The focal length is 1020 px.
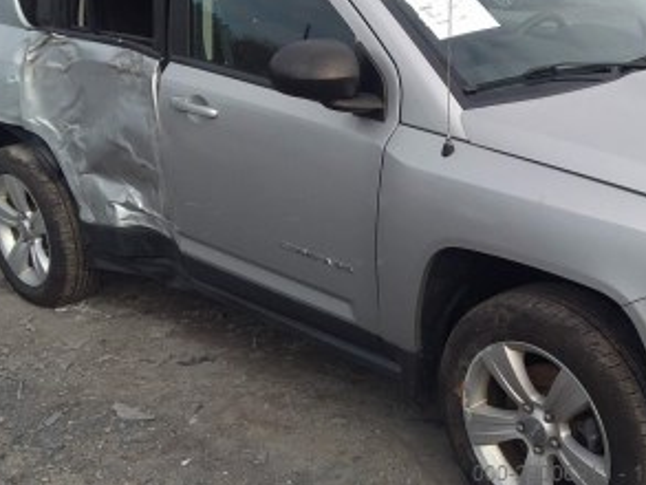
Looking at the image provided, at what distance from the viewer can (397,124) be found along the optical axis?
3.07 metres

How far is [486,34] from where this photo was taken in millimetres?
3222

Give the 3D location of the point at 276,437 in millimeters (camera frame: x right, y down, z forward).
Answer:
(-158, 695, 3721)

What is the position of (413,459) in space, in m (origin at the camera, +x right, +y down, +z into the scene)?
(0.31, 0.74, 3.51)

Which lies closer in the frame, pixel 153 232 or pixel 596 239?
pixel 596 239

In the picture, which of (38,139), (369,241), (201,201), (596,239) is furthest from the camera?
(38,139)

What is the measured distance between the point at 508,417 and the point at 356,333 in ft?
2.10

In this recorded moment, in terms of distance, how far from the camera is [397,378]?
3.31m

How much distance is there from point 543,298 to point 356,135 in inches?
32.6

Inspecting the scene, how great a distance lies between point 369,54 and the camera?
317 cm

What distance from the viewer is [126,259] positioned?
14.5ft

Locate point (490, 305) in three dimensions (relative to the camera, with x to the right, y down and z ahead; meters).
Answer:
(0.47, 0.18, 2.85)

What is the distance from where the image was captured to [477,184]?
281cm

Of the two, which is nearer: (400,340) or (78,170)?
(400,340)

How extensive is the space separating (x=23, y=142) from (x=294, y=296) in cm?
197

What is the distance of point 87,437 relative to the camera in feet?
12.6

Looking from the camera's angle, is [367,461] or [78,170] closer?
[367,461]

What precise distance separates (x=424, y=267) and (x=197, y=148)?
1159 millimetres

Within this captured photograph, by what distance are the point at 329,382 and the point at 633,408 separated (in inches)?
68.3

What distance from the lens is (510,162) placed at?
278cm

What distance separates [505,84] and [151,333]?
222 centimetres

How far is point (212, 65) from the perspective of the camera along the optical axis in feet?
12.4

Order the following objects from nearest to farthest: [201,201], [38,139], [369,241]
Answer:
[369,241] < [201,201] < [38,139]
